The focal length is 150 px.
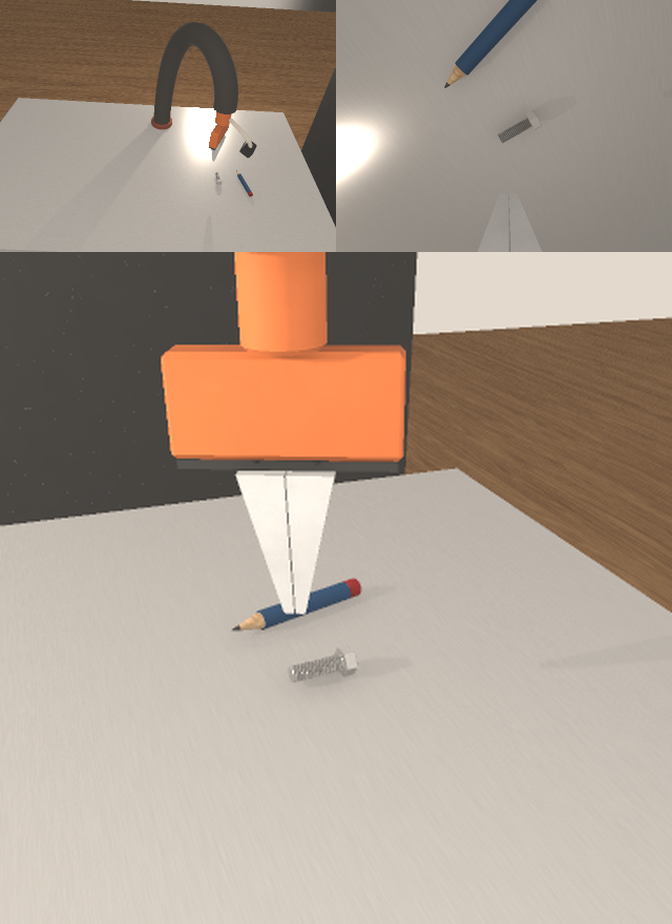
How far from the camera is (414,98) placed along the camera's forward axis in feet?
0.507

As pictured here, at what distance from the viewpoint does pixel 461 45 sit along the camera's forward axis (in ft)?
0.447

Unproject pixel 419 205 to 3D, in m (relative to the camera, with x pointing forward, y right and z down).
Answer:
(0.215, -0.123, 0.116)

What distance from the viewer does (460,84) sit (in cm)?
15.0

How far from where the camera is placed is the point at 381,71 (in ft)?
0.471

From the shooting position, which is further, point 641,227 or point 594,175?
point 641,227

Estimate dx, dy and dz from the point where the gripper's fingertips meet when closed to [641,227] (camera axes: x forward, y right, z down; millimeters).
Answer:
(127, 223, 112)

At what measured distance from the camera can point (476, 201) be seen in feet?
0.700

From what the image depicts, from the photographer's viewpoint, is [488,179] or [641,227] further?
[641,227]

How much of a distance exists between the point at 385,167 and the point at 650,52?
1.046 ft

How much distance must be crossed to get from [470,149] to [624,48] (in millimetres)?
190

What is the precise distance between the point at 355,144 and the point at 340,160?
35 mm

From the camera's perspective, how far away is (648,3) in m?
0.126

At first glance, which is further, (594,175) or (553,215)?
(553,215)

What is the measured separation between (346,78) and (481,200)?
20.8cm

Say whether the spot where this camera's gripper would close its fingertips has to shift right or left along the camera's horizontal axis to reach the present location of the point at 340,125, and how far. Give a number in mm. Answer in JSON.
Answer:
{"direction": "left", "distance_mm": 185}

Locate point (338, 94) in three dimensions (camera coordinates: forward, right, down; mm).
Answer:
(152, -170, -32)

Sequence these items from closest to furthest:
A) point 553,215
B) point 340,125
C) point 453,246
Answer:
1. point 340,125
2. point 553,215
3. point 453,246

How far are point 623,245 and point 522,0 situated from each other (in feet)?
1.287

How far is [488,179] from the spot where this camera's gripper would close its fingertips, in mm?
88

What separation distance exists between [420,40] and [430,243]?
303 mm

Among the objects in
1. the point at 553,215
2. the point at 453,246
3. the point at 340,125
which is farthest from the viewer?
the point at 453,246

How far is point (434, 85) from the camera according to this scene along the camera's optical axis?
0.490 feet

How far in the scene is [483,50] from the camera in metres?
0.125

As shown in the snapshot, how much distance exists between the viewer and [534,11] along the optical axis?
127mm

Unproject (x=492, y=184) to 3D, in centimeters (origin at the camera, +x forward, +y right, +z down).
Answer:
(20.2, -1.6, 8.0)

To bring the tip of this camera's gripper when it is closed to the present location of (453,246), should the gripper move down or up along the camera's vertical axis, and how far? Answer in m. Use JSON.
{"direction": "down", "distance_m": 0.153}
